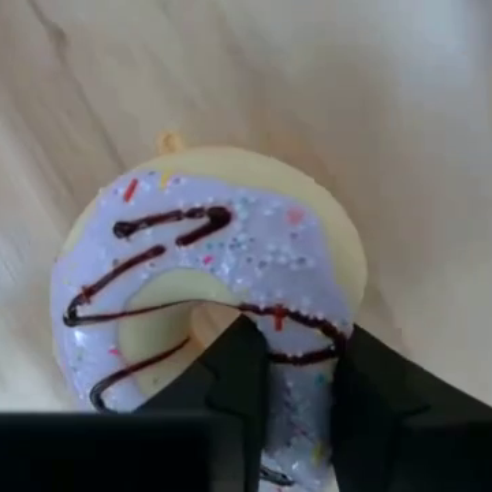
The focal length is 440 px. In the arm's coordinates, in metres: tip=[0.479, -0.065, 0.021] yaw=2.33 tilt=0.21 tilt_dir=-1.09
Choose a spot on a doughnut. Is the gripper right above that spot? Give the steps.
Doughnut: at (208, 274)
Where the gripper would land: (292, 324)
Gap right in the picture ≈ -0.015 m
Gap up in the picture ≈ 0.019 m
Picture right, in the arm's axes = (cos(yaw), sin(yaw)) = (cos(2.33), sin(2.33)) = (-0.688, 0.725)
Picture up, in the arm's axes = (-sin(yaw), cos(yaw)) = (-0.725, -0.688)
Move = gap right · picture right + gap up · picture up = -0.015 · (-0.688, 0.725) + 0.019 · (-0.725, -0.688) = (-0.003, -0.024) m
New position = tip + move = (0.479, -0.065) + (-0.003, -0.024) = (0.476, -0.089) m
Distance to move = √((-0.003)² + (-0.024)²) = 0.024 m
Lined up (within 0.02 m)? 0.024 ≥ 0.02, so no
